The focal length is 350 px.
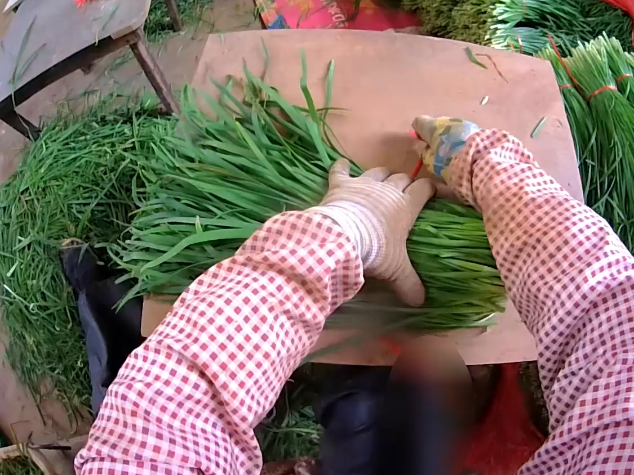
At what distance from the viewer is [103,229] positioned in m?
0.71

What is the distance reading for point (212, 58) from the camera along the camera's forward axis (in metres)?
0.48

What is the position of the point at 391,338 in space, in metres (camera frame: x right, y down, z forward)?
(0.082, 0.113, 0.369)

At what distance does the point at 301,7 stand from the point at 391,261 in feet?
3.44

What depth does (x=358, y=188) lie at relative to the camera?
0.32 meters

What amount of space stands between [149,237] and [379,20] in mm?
981

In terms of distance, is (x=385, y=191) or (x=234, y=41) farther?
(x=234, y=41)

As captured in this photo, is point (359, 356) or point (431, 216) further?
point (359, 356)

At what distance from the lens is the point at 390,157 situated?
41.9 centimetres

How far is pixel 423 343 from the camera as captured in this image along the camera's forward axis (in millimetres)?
367

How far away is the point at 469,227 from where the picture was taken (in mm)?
312

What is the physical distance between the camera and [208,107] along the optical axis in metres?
0.45

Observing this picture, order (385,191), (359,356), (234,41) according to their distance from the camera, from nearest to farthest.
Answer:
(385,191), (359,356), (234,41)

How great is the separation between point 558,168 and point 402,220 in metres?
0.29

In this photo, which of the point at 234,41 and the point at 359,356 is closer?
the point at 359,356

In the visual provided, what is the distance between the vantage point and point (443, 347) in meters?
0.37

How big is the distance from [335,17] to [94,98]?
0.89 meters

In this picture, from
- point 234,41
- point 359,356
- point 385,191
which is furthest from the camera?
point 234,41

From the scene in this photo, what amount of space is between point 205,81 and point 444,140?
0.36m

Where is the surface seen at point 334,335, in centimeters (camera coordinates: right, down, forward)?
(1.9, 11.2, 38.3)

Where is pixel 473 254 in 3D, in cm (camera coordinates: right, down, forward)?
(14.6, 1.7, 29.9)

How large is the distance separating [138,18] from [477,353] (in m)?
0.82

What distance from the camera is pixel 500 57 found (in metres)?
0.45
